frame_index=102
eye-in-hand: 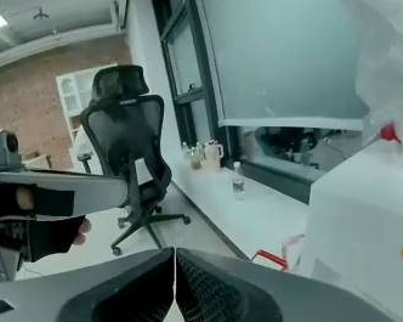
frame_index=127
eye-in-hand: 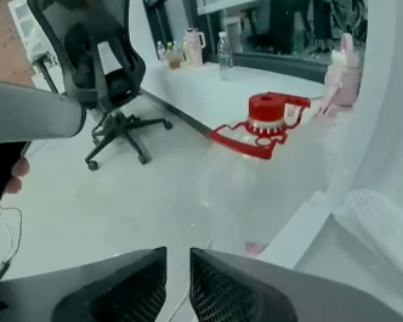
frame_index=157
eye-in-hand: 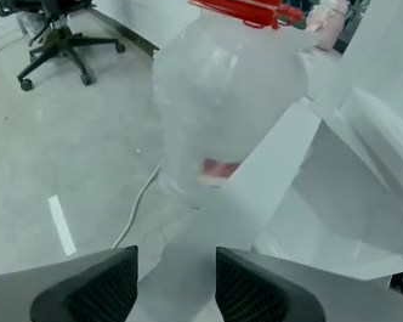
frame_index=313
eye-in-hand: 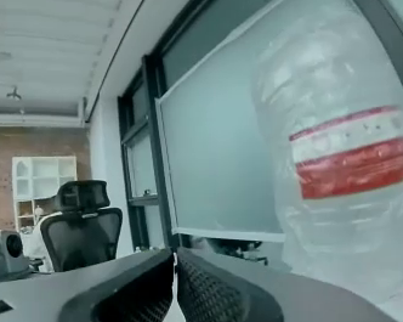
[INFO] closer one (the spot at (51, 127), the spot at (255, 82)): The spot at (255, 82)
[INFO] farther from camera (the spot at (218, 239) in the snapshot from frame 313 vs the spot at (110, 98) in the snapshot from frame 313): The spot at (110, 98) in the snapshot from frame 313
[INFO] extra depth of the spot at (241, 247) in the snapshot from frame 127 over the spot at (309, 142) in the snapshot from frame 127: 0.09 metres
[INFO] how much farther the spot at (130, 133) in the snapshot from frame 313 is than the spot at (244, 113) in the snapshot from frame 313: 1.02 metres
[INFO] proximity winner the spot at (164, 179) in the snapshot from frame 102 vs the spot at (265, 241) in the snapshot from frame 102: The spot at (265, 241) in the snapshot from frame 102
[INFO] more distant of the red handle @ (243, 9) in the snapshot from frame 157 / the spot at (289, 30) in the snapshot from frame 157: The spot at (289, 30) in the snapshot from frame 157
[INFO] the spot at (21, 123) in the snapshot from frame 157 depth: 0.59 metres
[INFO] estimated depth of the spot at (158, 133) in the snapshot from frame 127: 1.34 metres
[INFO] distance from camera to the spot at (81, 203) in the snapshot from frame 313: 0.86 metres
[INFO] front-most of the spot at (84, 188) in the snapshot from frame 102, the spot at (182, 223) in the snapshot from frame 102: The spot at (84, 188) in the snapshot from frame 102
